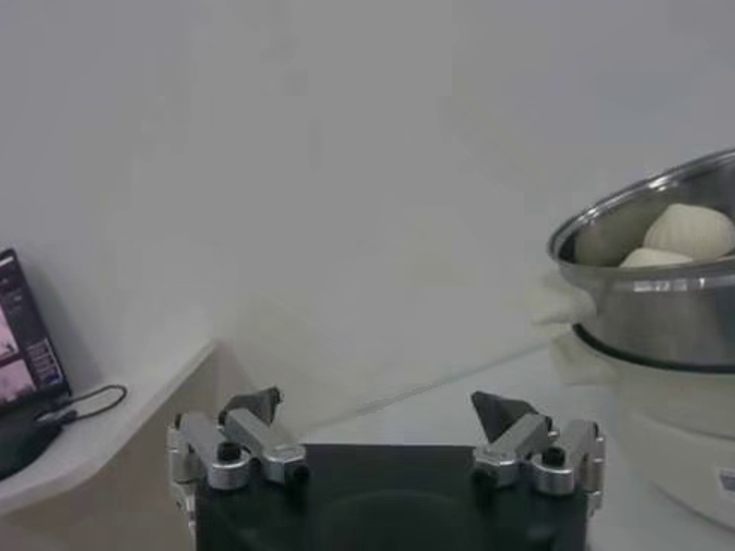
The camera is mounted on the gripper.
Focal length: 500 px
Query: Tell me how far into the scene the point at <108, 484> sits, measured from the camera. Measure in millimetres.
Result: approx. 893 millimetres
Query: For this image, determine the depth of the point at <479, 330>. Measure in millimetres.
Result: approx. 746 millimetres
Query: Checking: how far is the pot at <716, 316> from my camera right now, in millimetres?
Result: approx. 299 millimetres
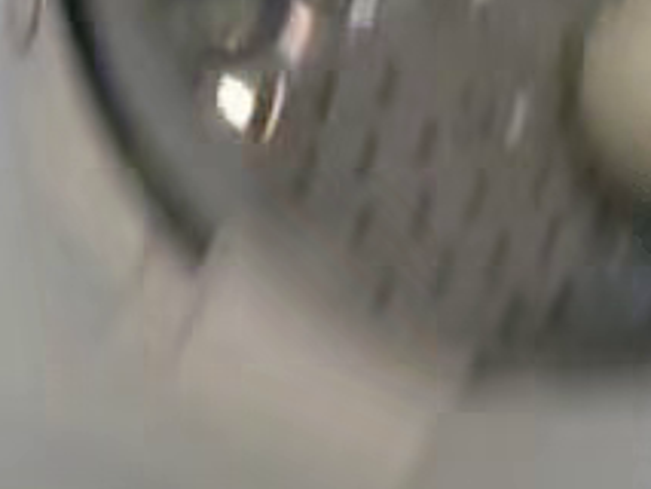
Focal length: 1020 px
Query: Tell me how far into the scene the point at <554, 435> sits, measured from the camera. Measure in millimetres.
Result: approx. 560 millimetres
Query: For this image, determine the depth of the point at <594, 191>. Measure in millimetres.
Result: approx. 389 millimetres
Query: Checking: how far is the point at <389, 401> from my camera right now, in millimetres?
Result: approx. 292 millimetres
